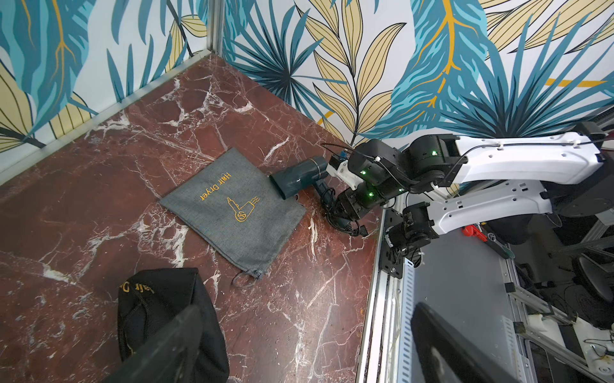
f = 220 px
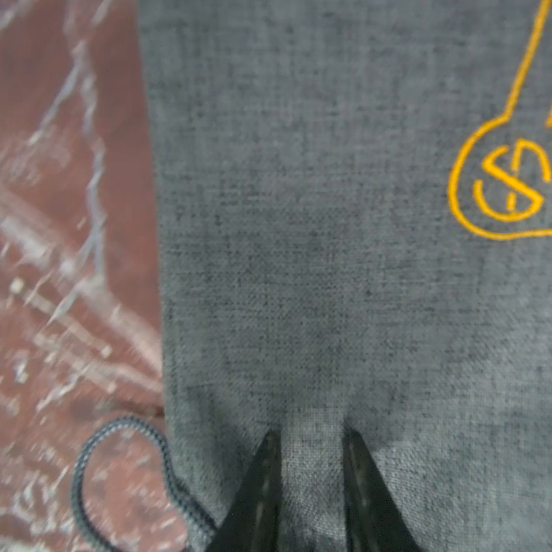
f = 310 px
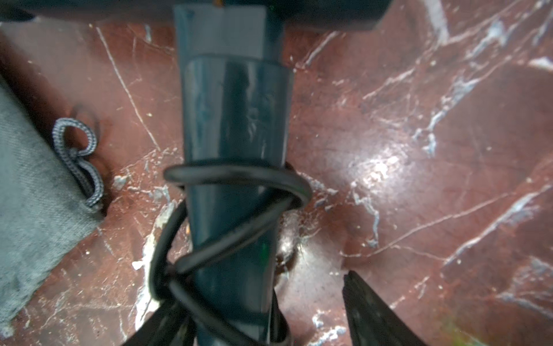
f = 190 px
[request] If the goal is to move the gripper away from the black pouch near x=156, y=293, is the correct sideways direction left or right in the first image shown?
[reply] right
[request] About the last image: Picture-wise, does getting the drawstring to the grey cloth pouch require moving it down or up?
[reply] down
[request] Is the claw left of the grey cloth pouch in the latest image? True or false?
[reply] false
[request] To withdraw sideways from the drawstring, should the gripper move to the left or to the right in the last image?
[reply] right
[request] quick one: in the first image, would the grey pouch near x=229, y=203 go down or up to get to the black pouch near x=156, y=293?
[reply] down
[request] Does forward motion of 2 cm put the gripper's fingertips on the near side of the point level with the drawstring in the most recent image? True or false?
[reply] true
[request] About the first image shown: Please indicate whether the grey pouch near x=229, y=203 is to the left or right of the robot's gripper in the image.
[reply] left
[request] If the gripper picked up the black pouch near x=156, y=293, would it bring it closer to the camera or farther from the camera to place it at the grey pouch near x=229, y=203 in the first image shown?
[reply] farther
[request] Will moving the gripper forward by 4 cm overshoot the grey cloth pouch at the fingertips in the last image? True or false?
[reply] true
